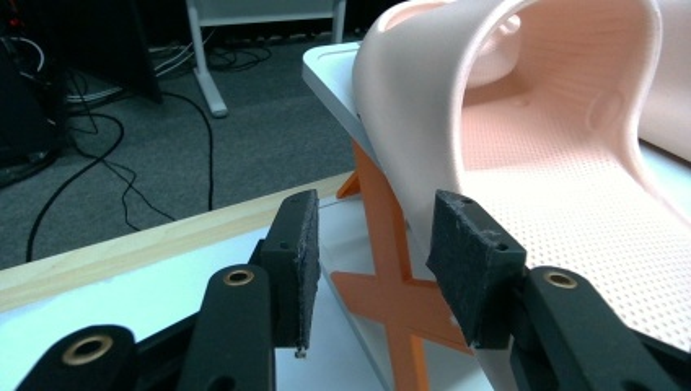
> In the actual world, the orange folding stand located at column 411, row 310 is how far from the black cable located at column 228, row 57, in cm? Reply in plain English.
Taking depth into account, the orange folding stand located at column 411, row 310 and the black cable located at column 228, row 57 are 204.9cm apart.
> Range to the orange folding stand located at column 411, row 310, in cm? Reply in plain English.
The orange folding stand located at column 411, row 310 is at a depth of 19.2cm.
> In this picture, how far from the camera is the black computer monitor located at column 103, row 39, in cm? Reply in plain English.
Along the camera's viewing axis, the black computer monitor located at column 103, row 39 is 129.1cm out.
